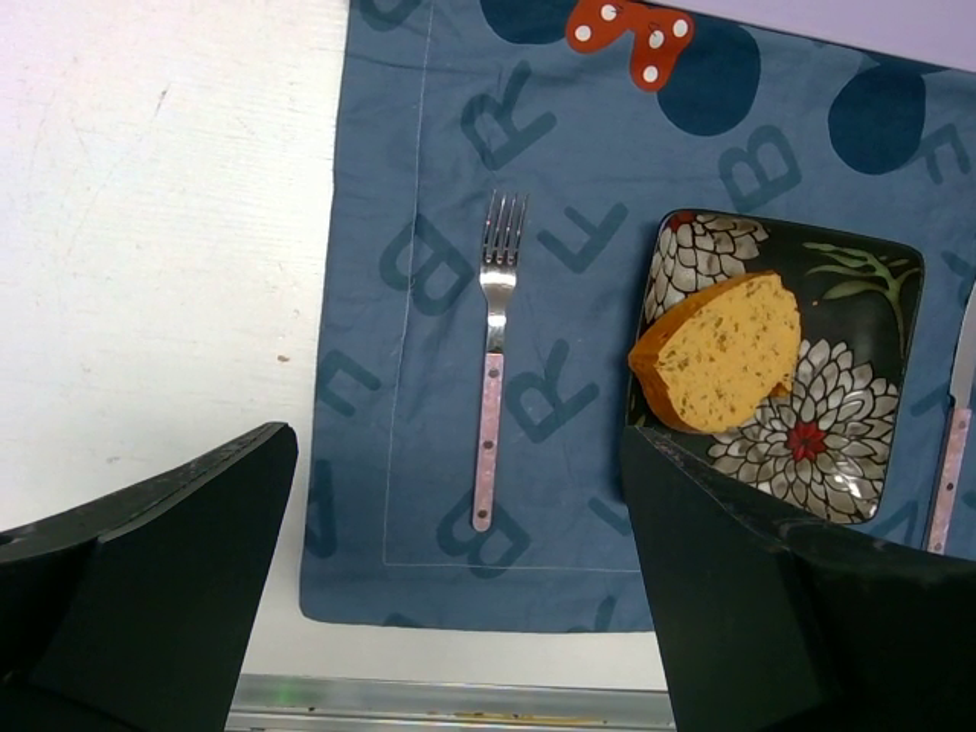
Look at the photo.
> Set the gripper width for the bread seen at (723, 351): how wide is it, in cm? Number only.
11.0
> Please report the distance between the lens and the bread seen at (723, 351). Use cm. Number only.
36.6
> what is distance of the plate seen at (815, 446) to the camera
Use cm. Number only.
41.1
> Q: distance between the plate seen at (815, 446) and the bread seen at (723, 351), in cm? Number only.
11.4
